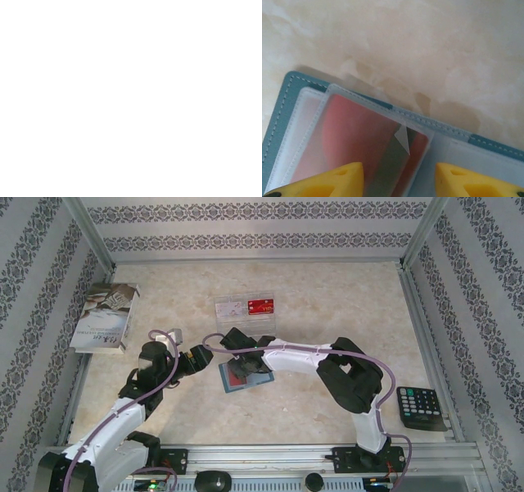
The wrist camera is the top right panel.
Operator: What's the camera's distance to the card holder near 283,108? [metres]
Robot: It's roughly 0.107 metres from the lens.
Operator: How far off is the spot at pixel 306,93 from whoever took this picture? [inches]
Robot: Somewhere near 4.2 inches.
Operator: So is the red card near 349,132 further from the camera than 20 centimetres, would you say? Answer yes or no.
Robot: No.
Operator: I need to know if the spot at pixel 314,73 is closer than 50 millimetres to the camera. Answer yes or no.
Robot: No.
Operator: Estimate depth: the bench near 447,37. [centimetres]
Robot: It's about 10.6 centimetres away.
